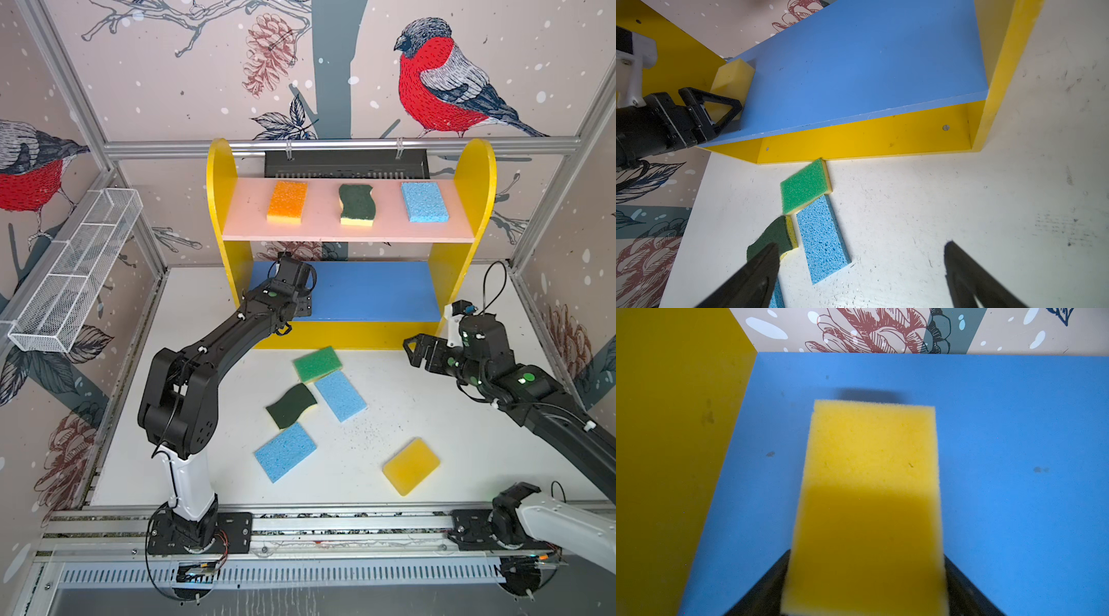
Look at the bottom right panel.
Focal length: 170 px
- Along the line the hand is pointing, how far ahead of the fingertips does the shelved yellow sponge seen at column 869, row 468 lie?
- 1.8 centimetres
